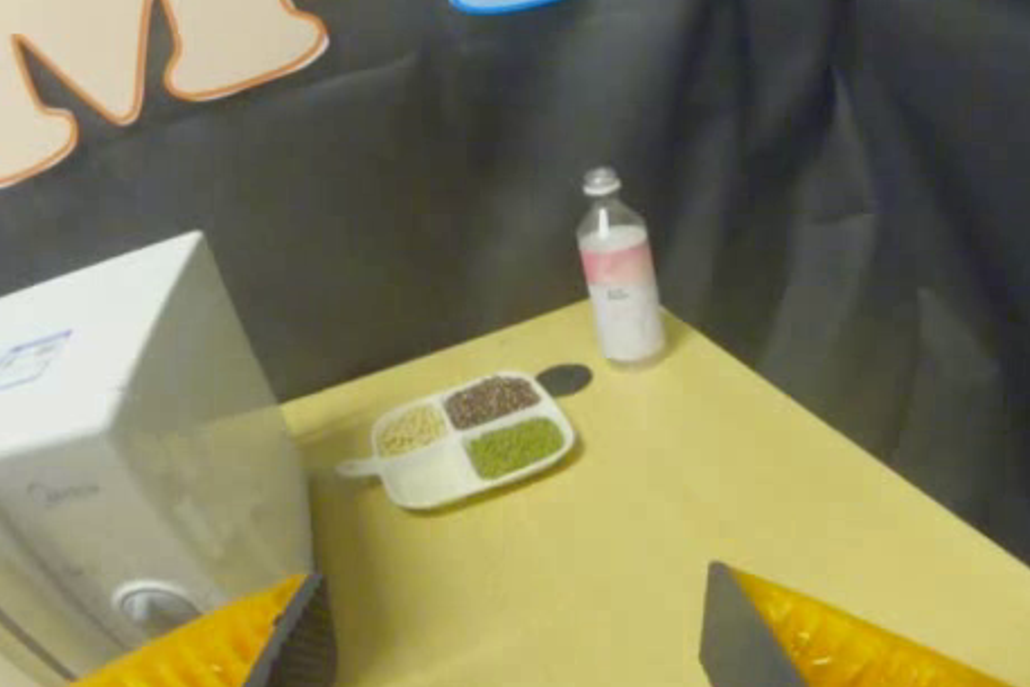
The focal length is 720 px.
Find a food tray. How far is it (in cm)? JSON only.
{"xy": [467, 440], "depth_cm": 56.1}
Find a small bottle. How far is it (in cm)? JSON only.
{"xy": [618, 242], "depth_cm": 57.0}
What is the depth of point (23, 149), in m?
0.54
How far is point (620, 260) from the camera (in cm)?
57.5
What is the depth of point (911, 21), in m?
0.63
